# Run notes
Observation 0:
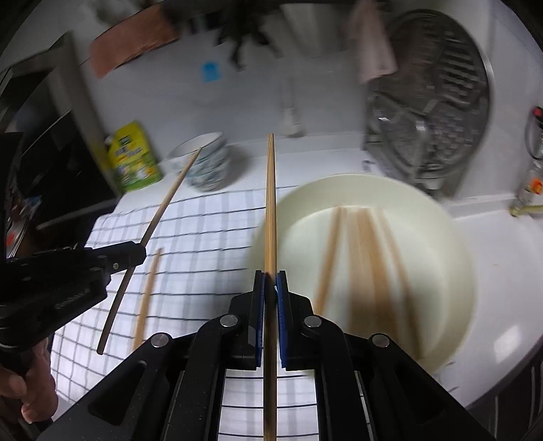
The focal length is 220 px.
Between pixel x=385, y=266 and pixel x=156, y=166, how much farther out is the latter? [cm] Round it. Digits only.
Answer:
25
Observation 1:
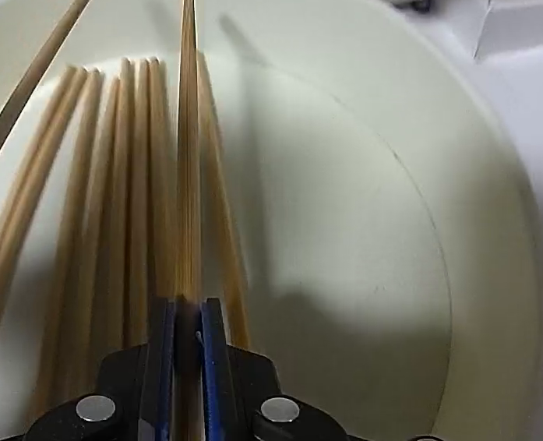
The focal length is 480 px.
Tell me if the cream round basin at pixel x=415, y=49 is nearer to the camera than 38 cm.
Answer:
yes
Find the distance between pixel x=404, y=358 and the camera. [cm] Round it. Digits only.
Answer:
16
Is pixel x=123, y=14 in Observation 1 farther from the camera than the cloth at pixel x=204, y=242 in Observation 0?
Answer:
no
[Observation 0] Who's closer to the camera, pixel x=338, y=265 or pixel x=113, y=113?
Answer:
pixel x=338, y=265
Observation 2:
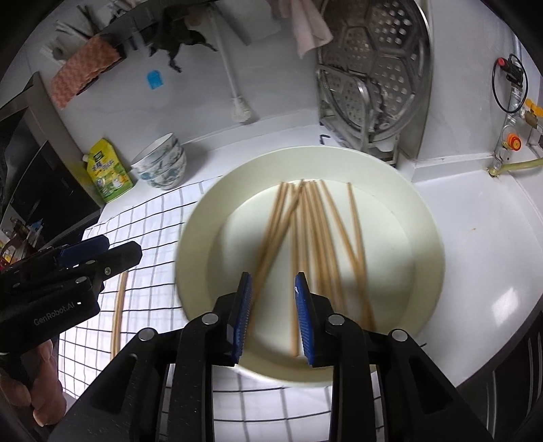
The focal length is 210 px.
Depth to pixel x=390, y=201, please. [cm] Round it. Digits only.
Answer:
25
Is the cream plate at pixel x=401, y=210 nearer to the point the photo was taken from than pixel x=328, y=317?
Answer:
no
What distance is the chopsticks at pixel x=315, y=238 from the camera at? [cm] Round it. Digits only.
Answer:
26
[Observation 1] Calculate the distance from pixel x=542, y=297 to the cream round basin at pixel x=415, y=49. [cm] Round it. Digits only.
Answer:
9
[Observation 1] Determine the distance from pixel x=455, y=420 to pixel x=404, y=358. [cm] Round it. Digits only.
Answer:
3
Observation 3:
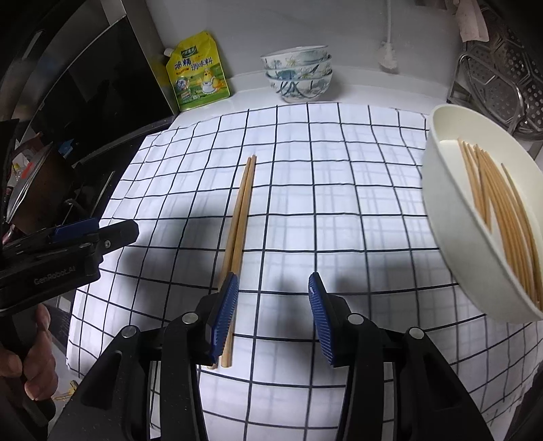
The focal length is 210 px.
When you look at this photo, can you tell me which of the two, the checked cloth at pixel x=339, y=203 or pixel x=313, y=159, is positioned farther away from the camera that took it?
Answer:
pixel x=313, y=159
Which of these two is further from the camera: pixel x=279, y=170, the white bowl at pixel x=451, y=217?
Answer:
pixel x=279, y=170
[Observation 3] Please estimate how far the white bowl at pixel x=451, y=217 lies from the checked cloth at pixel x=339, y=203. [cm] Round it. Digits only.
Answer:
11
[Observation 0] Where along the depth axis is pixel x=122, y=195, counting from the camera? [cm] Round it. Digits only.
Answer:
51
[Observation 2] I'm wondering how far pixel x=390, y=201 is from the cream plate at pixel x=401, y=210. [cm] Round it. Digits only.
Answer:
2
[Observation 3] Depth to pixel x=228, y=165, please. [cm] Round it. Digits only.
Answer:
26
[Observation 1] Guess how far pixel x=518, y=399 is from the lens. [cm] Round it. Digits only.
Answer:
11
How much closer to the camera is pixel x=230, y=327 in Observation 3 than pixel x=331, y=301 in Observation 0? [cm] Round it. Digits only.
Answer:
8
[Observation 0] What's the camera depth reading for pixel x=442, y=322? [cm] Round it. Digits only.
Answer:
19
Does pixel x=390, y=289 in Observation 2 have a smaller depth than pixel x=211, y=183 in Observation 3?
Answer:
yes
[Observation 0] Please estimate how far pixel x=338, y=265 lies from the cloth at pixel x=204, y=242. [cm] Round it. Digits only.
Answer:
22
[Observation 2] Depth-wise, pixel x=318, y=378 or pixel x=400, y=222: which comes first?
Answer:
pixel x=318, y=378
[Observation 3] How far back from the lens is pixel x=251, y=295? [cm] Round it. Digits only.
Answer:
17
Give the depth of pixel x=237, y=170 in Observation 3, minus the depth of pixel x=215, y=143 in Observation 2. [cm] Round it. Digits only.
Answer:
-23
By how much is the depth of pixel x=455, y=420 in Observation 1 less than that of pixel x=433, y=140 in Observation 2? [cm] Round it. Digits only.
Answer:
11
